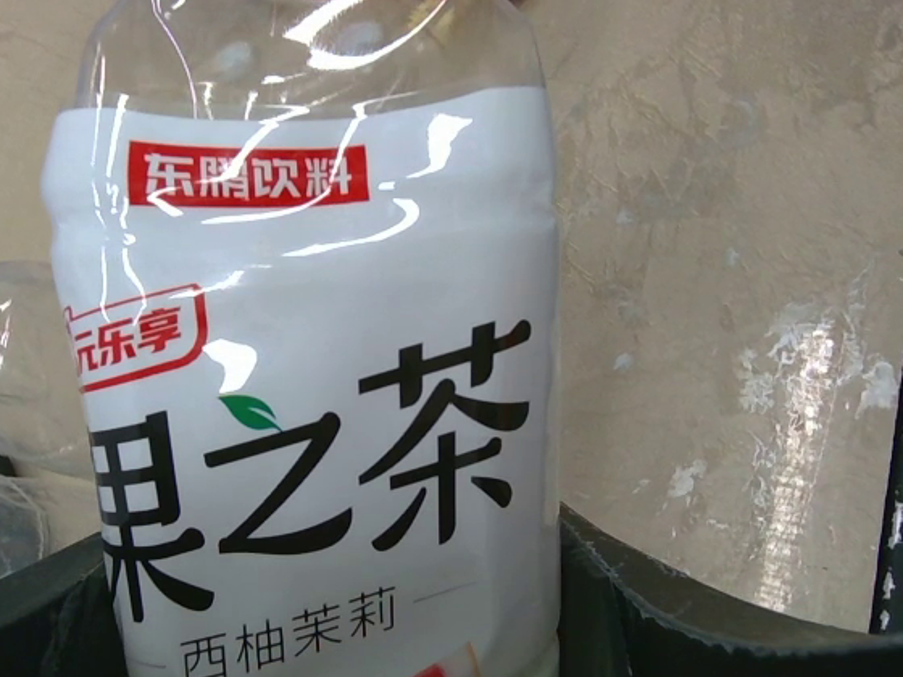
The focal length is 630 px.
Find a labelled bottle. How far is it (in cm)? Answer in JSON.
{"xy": [299, 191], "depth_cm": 7.0}
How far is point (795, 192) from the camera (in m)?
0.29
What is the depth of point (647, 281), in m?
0.30
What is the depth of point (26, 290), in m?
0.18
